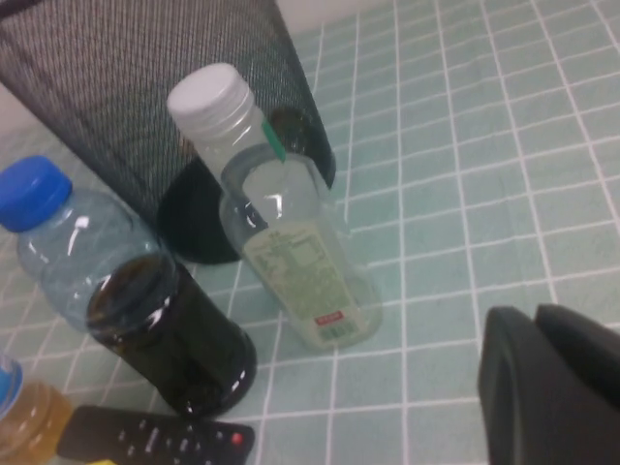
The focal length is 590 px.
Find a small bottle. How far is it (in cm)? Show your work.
Pixel: (281, 222)
Edge pixels: (225, 232), (325, 183)
Size in the image = sqrt((325 - 225)^2 + (232 - 183)^2) = 111 px
Actual size: about 6.3 cm
Depth = focal length * actual size / size in the image = 590 * 6.3 / 111 = 33.5 cm
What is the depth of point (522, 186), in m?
0.435
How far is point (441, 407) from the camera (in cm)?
34.7
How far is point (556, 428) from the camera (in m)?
0.077
